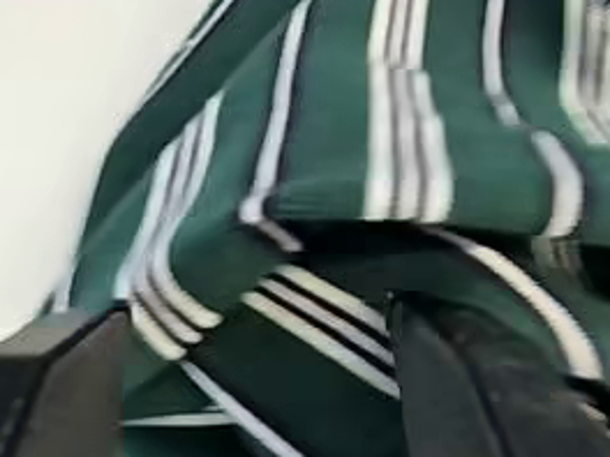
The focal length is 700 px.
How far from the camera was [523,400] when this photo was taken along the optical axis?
0.068 meters

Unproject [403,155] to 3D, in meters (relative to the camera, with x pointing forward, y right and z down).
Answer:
(0.098, 0.014, -0.010)

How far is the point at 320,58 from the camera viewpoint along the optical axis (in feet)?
0.387

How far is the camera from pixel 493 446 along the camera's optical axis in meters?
0.064

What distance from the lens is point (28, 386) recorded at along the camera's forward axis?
2.68 inches

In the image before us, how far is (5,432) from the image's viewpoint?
0.063m

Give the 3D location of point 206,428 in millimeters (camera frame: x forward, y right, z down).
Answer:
(115, -16, 33)

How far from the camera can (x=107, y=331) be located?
87mm

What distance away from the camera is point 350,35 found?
121 mm

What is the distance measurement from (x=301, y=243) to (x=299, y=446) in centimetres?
3.3

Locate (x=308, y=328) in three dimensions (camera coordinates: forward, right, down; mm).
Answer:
(104, 0, 15)

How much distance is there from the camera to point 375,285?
101 millimetres

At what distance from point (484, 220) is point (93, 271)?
0.064 m

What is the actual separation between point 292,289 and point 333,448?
2.6cm

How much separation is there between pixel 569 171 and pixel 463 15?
0.040 m

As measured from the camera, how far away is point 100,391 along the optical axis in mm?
84
